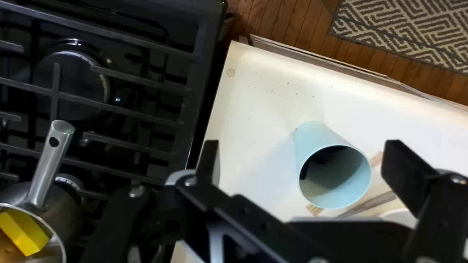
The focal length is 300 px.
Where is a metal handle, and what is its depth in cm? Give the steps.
Location: (61, 129)
Opposite edges: (39, 160), (58, 167)
Size in pixels = √((58 − 39)² + (167 − 160)²) = 20 px
Physical size ≈ 2.2 cm
Depth = focal length × physical size / size in pixels = 300 × 2.2 / 20 = 33.0 cm
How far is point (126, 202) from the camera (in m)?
0.102
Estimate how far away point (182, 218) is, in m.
0.114
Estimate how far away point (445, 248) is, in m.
0.074
